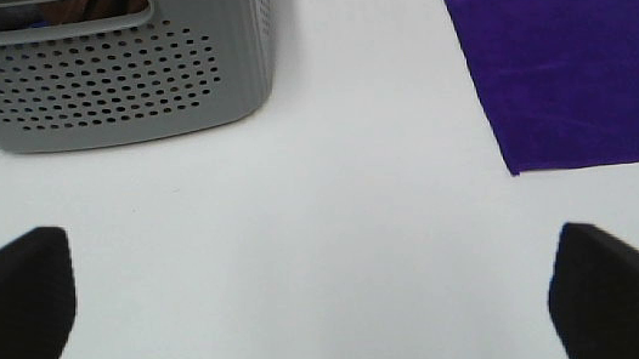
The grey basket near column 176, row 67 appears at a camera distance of 406 mm.
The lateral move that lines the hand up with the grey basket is 88 mm to the left.
